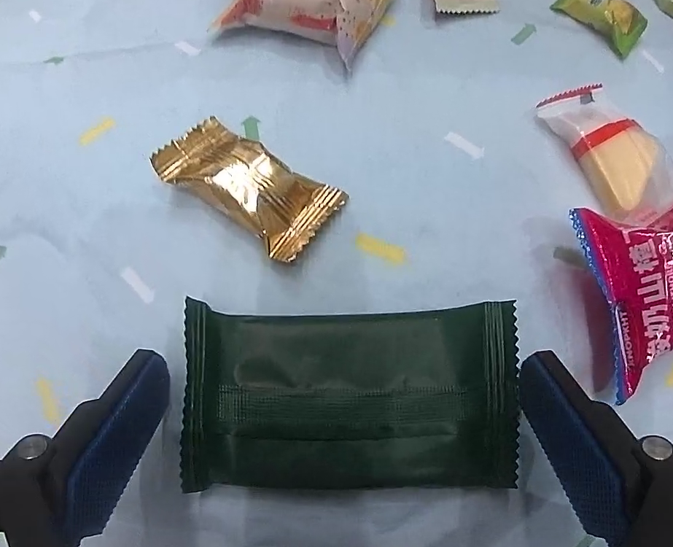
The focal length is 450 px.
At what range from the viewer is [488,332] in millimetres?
120

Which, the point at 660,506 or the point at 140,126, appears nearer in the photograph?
the point at 660,506

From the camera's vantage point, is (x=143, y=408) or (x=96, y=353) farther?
(x=96, y=353)

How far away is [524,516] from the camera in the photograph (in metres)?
0.110

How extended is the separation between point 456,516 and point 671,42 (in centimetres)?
23.1

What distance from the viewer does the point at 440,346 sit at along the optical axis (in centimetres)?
12.0

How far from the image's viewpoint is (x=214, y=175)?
13.0 centimetres

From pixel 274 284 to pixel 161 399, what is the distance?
0.046 m

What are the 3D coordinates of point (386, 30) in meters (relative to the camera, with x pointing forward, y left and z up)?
(0.155, -0.019, 0.093)

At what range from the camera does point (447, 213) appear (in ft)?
0.444

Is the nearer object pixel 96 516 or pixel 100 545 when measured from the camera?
pixel 96 516

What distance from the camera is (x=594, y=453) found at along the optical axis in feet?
0.234

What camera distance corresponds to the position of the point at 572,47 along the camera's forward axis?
0.153 m

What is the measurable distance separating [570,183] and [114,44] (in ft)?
0.625

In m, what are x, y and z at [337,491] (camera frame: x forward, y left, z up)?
(0.114, 0.000, -0.061)

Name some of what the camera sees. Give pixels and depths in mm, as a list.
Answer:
- gold packet (250, 187): 130 mm
- green candy (601, 19): 147 mm
- white-and-yellow wafer packet (612, 153): 130 mm
- dark green packet (349, 394): 117 mm
- pink hawthorn packet (666, 278): 101 mm

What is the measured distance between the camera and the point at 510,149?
141 mm

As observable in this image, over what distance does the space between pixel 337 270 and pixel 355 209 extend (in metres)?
0.020
